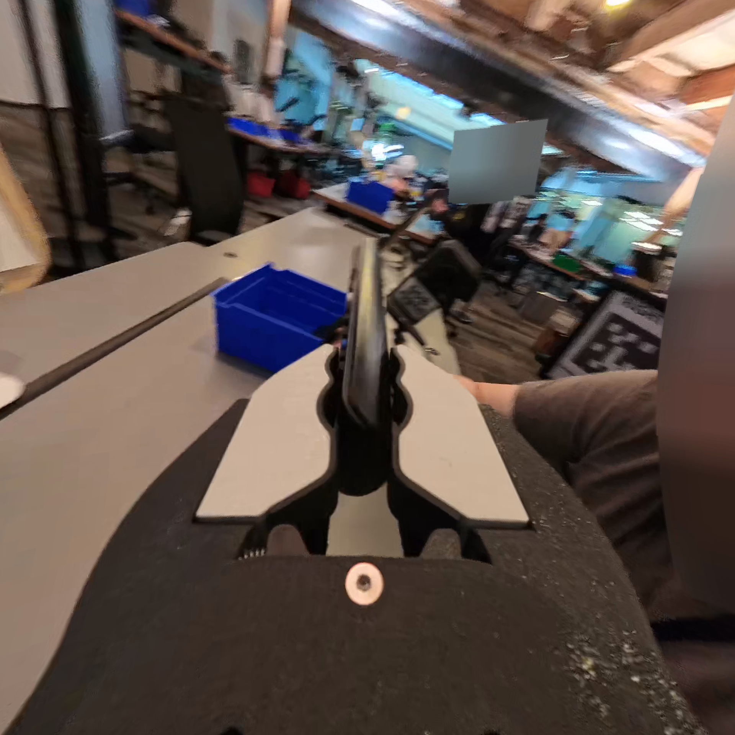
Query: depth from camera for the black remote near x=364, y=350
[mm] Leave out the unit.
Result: 118
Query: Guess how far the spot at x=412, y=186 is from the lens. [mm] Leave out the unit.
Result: 3859
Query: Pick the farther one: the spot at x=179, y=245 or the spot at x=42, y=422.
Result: spot at x=179, y=245
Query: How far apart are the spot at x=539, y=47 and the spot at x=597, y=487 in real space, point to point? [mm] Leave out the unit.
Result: 6501
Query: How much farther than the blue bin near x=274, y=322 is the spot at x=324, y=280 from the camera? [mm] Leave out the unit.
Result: 537
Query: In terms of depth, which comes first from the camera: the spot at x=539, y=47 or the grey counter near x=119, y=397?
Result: grey counter near x=119, y=397
